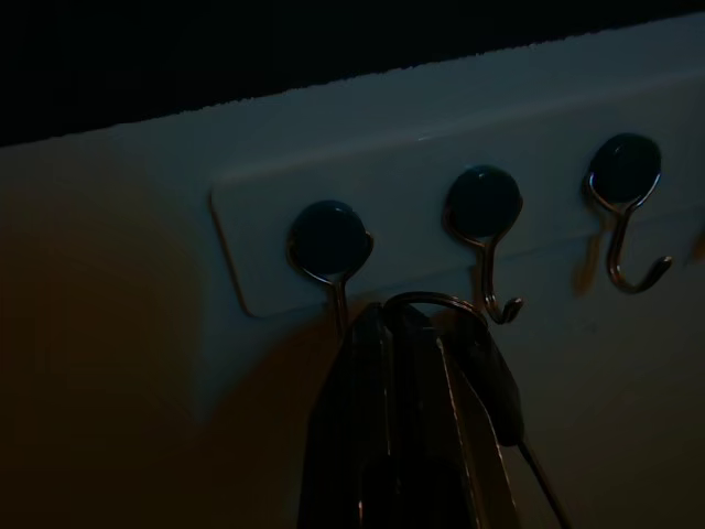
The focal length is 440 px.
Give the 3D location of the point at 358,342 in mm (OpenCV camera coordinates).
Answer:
(1, 15, 89)

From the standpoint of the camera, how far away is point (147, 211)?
0.361ft

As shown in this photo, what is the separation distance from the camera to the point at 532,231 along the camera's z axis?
0.423ft

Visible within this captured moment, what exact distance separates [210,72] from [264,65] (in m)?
0.013

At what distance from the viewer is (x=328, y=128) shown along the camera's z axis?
112 millimetres

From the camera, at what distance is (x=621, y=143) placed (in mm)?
122

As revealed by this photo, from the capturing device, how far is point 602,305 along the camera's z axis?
0.461 feet

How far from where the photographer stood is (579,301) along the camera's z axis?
139mm

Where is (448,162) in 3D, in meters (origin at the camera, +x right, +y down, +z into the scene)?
(0.026, -0.028, 0.118)

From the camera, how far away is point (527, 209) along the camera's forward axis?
126 millimetres

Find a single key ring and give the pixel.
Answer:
(446, 300)

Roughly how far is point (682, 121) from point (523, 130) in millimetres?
48

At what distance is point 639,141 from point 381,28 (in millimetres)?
78

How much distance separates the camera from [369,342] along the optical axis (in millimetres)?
89
